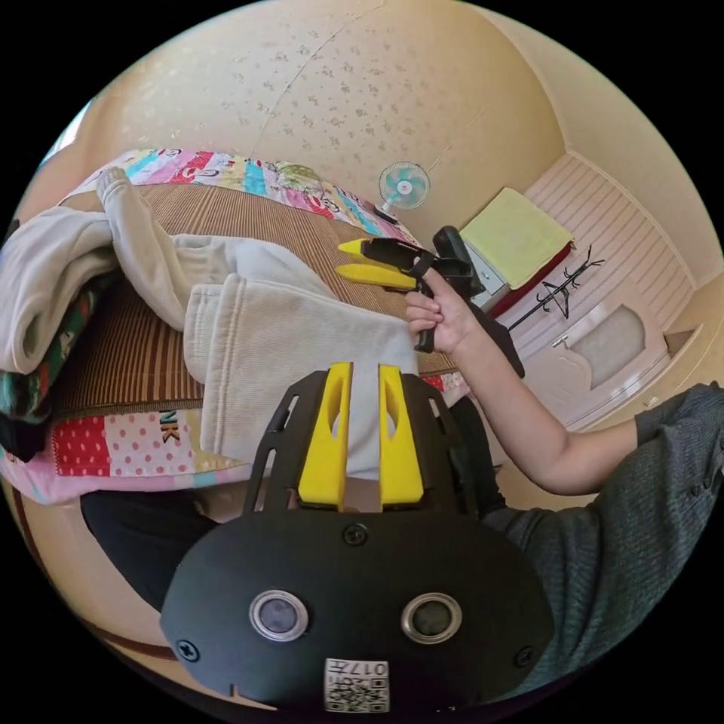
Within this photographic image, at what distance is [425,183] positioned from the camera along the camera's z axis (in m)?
1.20

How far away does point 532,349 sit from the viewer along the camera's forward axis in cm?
203.0

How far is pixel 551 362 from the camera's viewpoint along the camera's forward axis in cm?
185.9

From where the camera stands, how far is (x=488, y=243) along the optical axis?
195.3 centimetres

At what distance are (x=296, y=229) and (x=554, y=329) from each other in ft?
8.66

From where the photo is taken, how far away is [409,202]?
4.425ft

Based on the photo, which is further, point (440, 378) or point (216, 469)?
point (440, 378)

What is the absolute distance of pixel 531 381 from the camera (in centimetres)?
206.6

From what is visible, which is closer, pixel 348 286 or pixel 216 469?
pixel 216 469

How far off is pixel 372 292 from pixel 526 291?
2328 mm

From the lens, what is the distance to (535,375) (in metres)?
2.02

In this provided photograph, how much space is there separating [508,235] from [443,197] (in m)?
0.84

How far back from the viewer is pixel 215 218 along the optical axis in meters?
0.42

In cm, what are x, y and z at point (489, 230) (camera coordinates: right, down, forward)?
(143.8, -163.2, 191.6)

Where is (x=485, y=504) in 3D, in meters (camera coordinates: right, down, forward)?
(0.278, 0.312, 0.390)

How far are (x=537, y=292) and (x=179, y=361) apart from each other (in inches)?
112.84

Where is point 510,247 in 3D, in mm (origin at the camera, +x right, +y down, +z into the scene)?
(1585, -1344, 1783)

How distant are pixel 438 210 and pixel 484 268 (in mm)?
820

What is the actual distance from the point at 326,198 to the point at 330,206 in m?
0.14

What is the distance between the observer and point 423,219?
194.1cm
